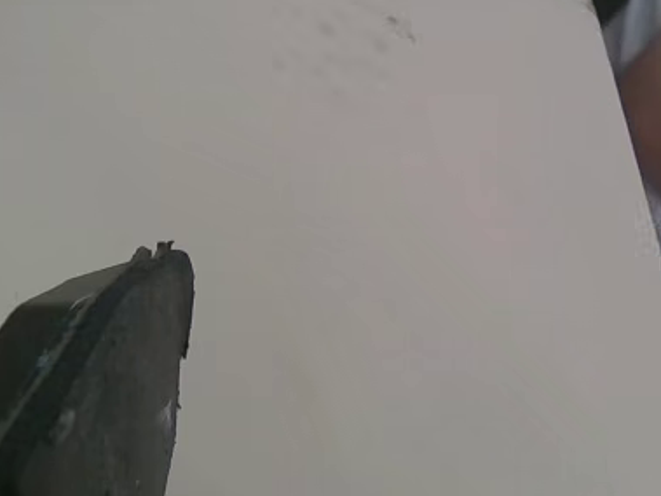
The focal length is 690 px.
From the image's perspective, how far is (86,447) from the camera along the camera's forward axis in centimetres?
6.6

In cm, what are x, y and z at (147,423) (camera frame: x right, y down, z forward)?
(-2.1, 2.0, 8.3)

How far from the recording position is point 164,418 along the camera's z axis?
0.09m

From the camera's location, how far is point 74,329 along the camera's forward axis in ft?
0.23

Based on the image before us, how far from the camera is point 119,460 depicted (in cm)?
7.4

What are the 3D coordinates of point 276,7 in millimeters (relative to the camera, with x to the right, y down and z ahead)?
(-23, -99, 278)

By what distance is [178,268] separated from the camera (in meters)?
0.10

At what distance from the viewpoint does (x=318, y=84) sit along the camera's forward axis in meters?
0.26

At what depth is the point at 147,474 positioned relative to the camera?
0.08 meters

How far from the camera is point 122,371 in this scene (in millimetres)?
75

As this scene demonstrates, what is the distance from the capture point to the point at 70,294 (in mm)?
77
